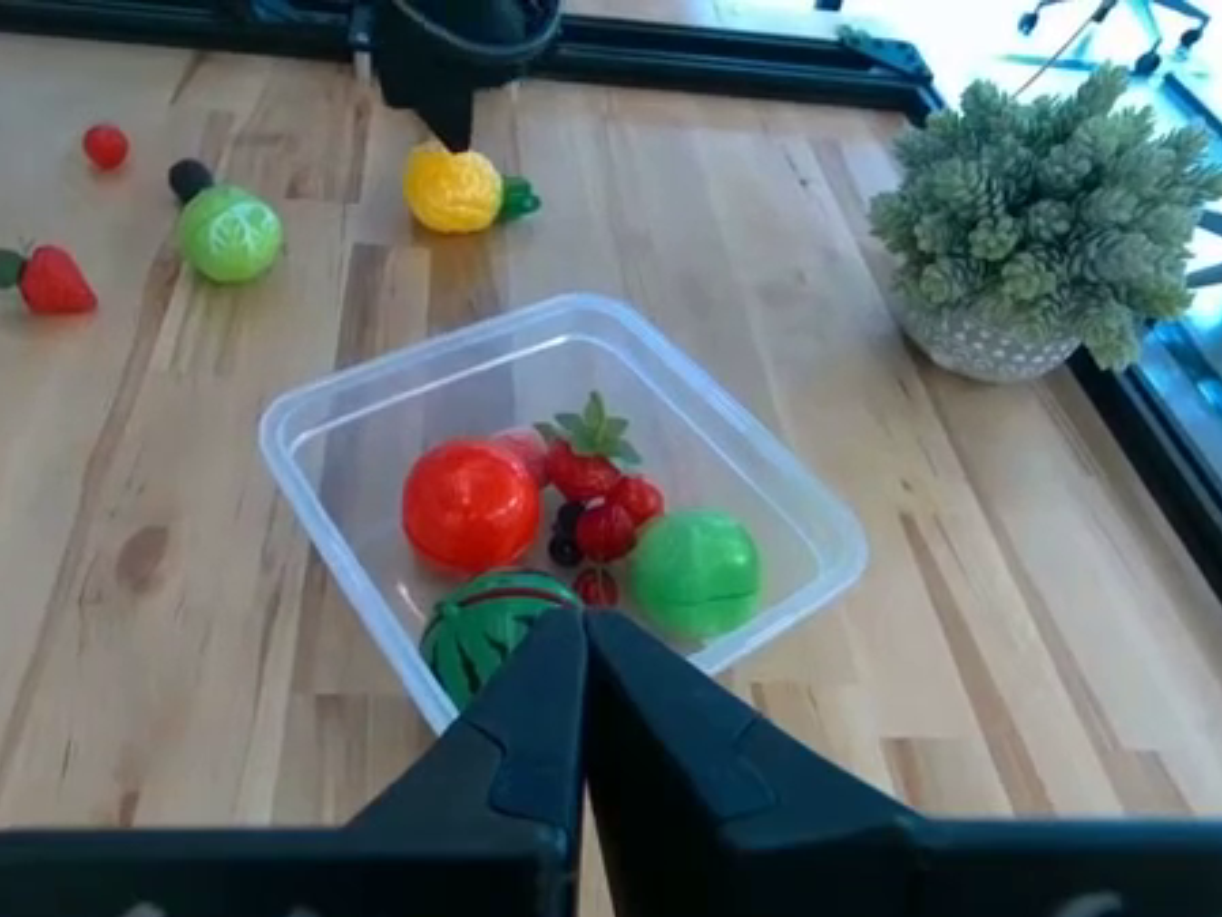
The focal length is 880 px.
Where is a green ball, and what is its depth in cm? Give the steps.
Pixel: (698, 559)
Edges: (632, 574), (760, 574)
Apparent size = 760 − 632 = 128 px
Physical size ≈ 5.0 cm
Depth = focal length × physical size ÷ apparent size = 880 × 5.0 ÷ 128 = 34.4 cm
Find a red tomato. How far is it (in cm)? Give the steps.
Pixel: (469, 507)
Edges: (404, 507), (540, 507)
Apparent size = 540 − 404 = 136 px
Physical size ≈ 5.5 cm
Depth = focal length × physical size ÷ apparent size = 880 × 5.5 ÷ 136 = 35.6 cm
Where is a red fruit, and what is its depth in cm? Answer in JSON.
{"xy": [104, 140], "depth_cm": 55.0}
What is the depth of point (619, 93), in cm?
71.8
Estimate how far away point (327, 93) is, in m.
0.664
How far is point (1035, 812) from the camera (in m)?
0.339
